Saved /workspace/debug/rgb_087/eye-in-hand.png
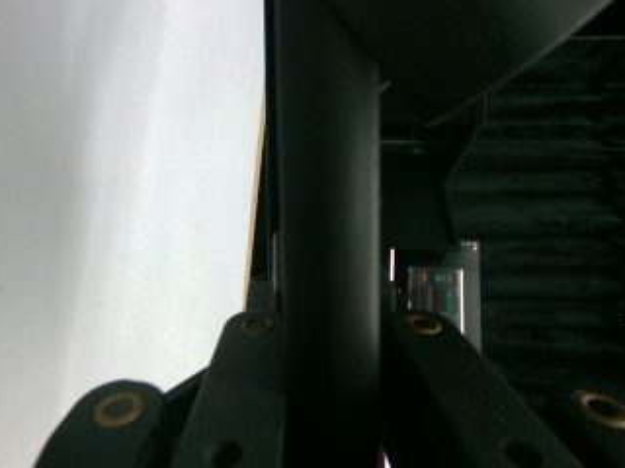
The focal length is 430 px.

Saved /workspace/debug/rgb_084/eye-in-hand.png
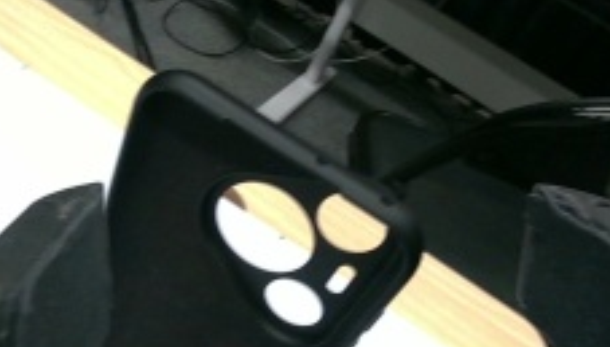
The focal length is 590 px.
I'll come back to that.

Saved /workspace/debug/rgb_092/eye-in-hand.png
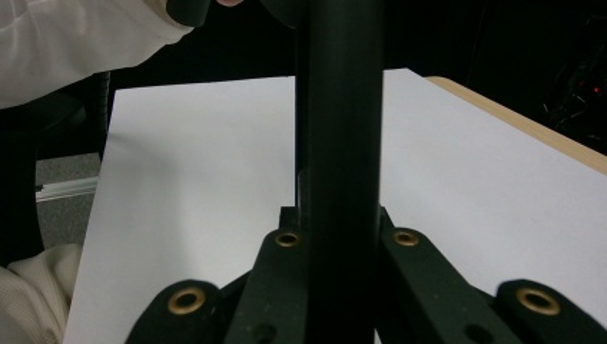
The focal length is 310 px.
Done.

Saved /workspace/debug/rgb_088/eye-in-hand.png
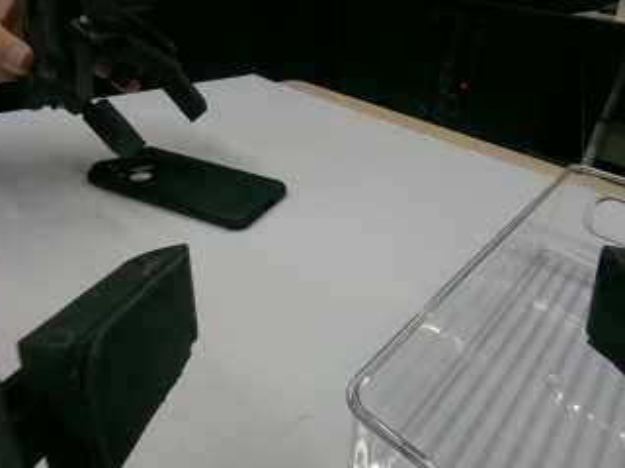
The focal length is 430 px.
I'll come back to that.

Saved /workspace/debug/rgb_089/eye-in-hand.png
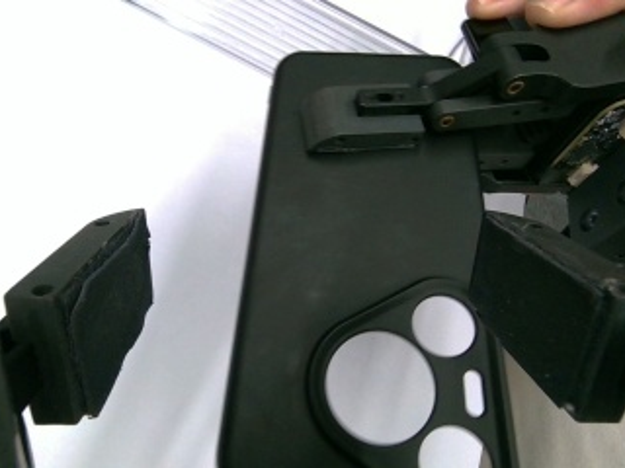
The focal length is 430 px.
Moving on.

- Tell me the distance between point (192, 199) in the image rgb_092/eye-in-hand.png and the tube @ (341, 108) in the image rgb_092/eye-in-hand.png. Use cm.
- Somewhere around 23.9 centimeters.
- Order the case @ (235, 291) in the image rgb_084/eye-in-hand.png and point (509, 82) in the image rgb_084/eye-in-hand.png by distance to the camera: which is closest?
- Closer: the case @ (235, 291) in the image rgb_084/eye-in-hand.png
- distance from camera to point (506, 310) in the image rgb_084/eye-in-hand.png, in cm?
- Close to 42.7 centimeters.
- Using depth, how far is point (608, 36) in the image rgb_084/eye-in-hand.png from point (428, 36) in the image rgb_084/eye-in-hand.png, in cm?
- I get 53.9 centimeters.
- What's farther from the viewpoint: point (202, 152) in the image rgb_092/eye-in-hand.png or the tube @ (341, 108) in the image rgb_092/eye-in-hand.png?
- It's point (202, 152) in the image rgb_092/eye-in-hand.png.
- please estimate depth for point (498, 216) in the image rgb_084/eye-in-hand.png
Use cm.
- I'd estimate 85.6 centimeters.
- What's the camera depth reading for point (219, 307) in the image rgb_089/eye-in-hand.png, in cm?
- It's 22.9 centimeters away.
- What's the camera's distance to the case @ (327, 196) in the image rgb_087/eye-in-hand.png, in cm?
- The case @ (327, 196) in the image rgb_087/eye-in-hand.png sits about 5.6 centimeters away.
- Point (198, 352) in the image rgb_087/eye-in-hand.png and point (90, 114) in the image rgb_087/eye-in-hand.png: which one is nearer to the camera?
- Point (90, 114) in the image rgb_087/eye-in-hand.png, by the look of it.
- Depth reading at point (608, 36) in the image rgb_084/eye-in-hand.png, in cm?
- Its depth is about 169.6 centimeters.
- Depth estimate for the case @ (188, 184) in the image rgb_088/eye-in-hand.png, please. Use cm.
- 37.7 centimeters from the camera.
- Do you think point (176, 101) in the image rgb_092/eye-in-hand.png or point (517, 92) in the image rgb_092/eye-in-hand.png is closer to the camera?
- Point (176, 101) in the image rgb_092/eye-in-hand.png is closest.
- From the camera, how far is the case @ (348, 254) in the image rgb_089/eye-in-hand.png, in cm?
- Close to 13.6 centimeters.
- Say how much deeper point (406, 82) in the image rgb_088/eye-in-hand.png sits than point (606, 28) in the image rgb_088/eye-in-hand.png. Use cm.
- My estimate is 76.7 centimeters.
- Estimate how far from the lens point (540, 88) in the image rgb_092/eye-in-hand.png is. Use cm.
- Roughly 132.2 centimeters.
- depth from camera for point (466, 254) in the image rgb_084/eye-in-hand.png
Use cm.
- 77.3 centimeters.
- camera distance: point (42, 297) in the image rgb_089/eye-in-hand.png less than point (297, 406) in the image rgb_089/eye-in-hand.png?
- Yes.
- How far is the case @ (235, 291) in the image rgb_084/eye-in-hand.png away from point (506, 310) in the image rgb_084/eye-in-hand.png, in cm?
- ~31.8 centimeters
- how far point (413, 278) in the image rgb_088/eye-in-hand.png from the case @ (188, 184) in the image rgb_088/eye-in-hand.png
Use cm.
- About 20.9 centimeters, straight-line.
